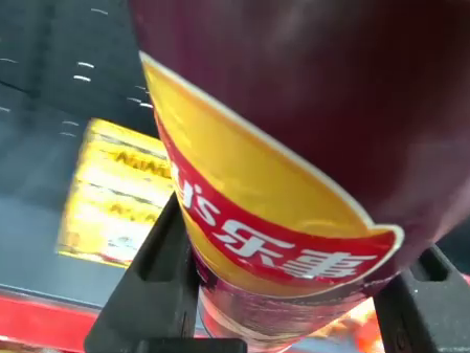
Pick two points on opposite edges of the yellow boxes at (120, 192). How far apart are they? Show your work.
Real size ≈ 15.9 cm
Endpoints: (101, 263), (138, 132)
Apparent size = √((138 - 101)² + (263 - 132)²) = 136 px
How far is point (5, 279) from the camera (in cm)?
31.7
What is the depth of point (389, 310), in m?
0.090
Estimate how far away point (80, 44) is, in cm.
45.3
